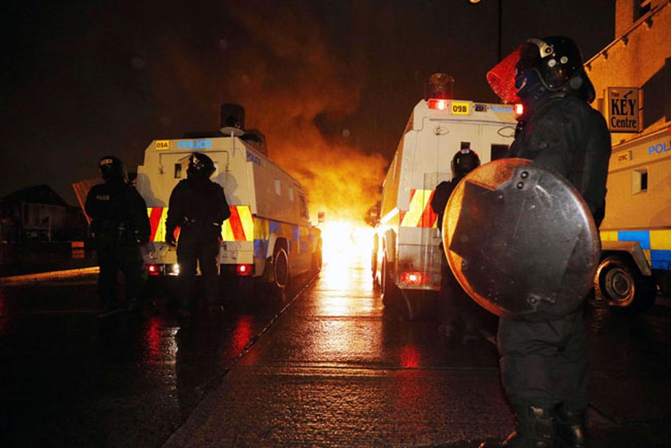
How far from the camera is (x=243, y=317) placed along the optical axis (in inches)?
198

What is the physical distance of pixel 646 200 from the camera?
5199 millimetres

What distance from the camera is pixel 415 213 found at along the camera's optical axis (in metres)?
4.36

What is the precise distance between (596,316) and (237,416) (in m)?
5.17

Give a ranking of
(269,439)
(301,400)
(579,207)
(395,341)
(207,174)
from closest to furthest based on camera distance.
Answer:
(579,207), (269,439), (301,400), (395,341), (207,174)

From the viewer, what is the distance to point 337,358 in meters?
3.35

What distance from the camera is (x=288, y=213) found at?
7.73 meters

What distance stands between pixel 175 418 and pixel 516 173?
7.15 ft

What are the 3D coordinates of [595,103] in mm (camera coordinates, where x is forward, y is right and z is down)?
(10938, 7208, -3327)

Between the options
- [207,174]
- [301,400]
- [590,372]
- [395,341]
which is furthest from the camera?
[207,174]

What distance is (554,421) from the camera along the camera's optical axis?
1.81 metres

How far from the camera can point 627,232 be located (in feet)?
18.2

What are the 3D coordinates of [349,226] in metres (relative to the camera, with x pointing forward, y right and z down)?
(21.38, 0.78, 0.13)

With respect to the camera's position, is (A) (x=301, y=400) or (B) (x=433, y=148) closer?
(A) (x=301, y=400)

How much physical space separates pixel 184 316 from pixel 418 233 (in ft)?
9.73

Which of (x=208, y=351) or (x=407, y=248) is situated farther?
(x=407, y=248)

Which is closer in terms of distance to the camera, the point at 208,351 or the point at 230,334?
the point at 208,351

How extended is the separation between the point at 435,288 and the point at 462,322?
0.44 m

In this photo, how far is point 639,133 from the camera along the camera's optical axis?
982 centimetres

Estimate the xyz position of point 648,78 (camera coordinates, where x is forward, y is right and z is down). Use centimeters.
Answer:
(959, 761, -355)

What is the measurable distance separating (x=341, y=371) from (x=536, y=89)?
7.54 feet

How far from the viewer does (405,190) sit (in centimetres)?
447

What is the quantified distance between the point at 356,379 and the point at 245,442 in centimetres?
105
